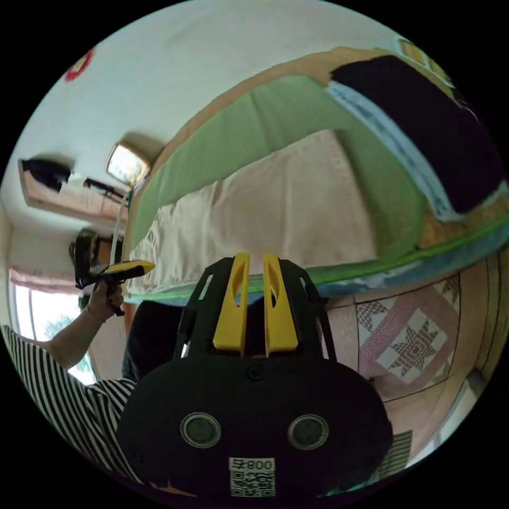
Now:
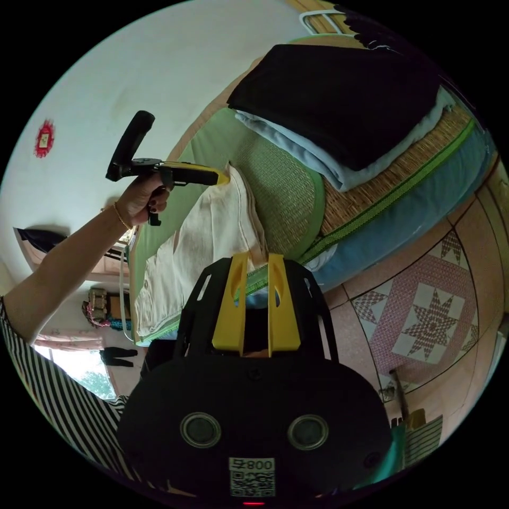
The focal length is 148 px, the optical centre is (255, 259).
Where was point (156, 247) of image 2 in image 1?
[177, 195]
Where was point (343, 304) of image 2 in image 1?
[347, 306]
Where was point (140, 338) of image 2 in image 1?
[128, 294]
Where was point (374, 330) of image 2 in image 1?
[367, 338]
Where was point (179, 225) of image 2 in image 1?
[221, 176]
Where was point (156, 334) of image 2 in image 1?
[154, 296]
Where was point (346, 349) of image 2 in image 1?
[339, 349]
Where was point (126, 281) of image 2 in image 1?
[123, 228]
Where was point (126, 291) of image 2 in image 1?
[120, 239]
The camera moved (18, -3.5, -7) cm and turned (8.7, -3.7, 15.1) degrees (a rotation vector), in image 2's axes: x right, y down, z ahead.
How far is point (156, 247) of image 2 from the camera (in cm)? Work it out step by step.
Match in image 1: (177, 195)
Lens distortion: too large to triangulate
Estimated depth ≈ 77.9 cm
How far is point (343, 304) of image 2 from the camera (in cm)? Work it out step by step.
Match in image 1: (347, 306)
Lens distortion: too large to triangulate
Estimated depth ≈ 85.0 cm
